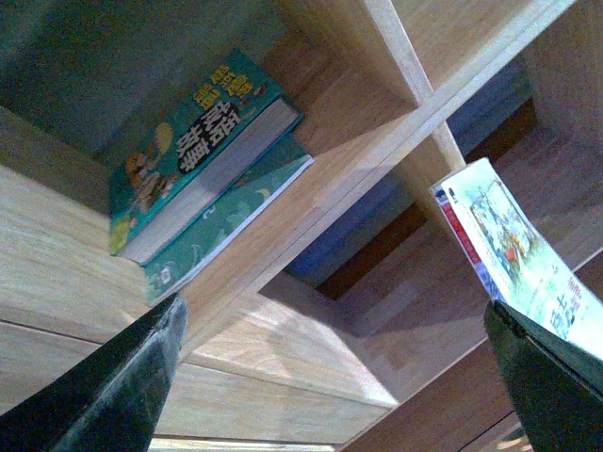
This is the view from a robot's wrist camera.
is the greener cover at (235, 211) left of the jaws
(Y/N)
Y
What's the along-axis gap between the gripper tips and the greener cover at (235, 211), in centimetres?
26.6 centimetres
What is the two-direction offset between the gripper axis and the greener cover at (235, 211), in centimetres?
left by 7.6 centimetres / down by 10.6 centimetres
